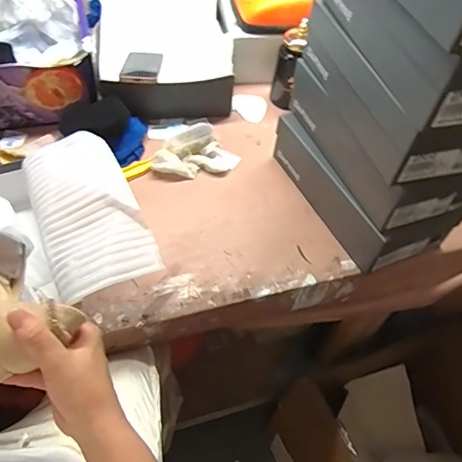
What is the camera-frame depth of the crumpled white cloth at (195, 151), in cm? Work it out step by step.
Opposite edges: (151, 159), (241, 159)
Actual size across the view ≈ 16.7 cm
Size in pixels = 241 − 151 = 90 px
Focal length ≈ 480 px
Depth = focal length × actual size / size in pixels = 480 × 16.7 / 90 = 89.1 cm
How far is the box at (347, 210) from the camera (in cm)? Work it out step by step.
Opposite edges: (279, 116), (438, 244)
Actual size across the view ≈ 34.9 cm
Size in pixels = √((438 − 279)² + (244 − 116)²) = 204 px
Depth = focal length × actual size / size in pixels = 480 × 34.9 / 204 = 82.1 cm
